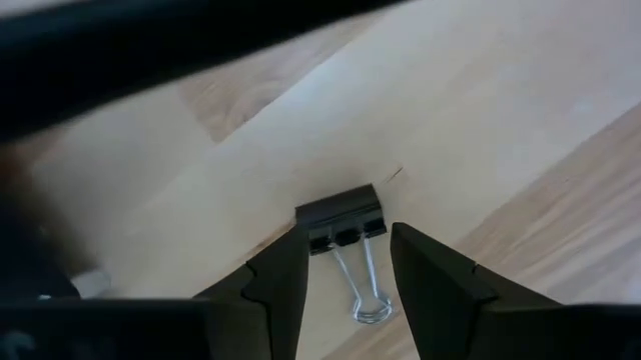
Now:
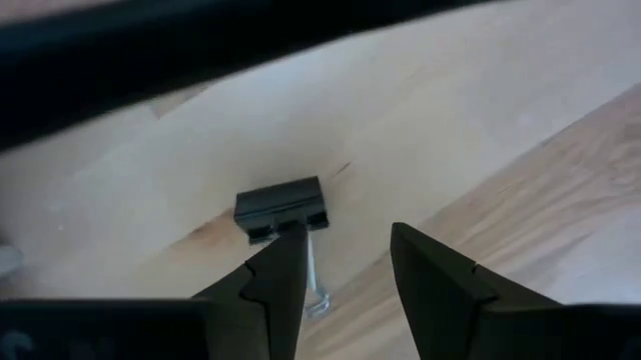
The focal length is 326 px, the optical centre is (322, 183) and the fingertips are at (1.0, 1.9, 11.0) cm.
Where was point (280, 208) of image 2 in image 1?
[337, 218]
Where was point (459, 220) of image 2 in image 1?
[519, 216]
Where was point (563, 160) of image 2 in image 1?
[627, 147]
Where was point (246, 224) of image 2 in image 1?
[306, 235]
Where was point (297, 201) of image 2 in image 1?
[353, 210]
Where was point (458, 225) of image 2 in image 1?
[519, 222]
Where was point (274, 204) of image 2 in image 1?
[331, 214]
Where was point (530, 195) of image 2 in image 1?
[592, 187]
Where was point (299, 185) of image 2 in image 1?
[353, 194]
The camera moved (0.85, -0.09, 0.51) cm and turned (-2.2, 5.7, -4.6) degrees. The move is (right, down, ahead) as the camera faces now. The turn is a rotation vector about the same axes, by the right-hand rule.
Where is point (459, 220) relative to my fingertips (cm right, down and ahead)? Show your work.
Same point in image 1: (519, 216)
Lens distortion: small
With the camera's turn undone = (519, 216) rotated by (2.2, -5.7, 4.6) degrees = (474, 216)
Disparity in x = 474 - 459 = 15 px
Pixels from centre = 474 - 322 = 152 px
Depth = (focal length · move right - pixels from centre · move ahead) / disparity = (326 · 0.85 - 152 · 0.51) / 15 = (277.1 - 77.52) / 15 = 199.58 / 15 = 13.3 cm
Right of the camera = (x - centre x) · depth / focal length = (459 - 322) · 13.3 / 326 = 5.6 cm
Down from the camera = (y - centre y) · depth / focal length = (220 - 183) · 13.3 / 326 = 1.5 cm
Offset = (right, down, depth) - fingertips = (5.6, 1.5, 13.3) - (1.0, 1.9, 11.0) = (4.6, -0.4, 2.3) cm
Would the fingertips close on that exact spot? no
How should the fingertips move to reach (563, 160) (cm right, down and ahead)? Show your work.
Same point in image 1: (627, 147)
Lens distortion: small, but the point shifts too little to triangulate reliably
Depth by eye ≈ 13.3 cm
Right of the camera ≈ 10.0 cm
Down from the camera ≈ -1.0 cm
Offset = (right, down, depth) - fingertips = (10.0, -1.0, 13.3) - (1.0, 1.9, 11.0) = (9.0, -2.9, 2.3) cm
Would the fingertips close on that exact spot? no
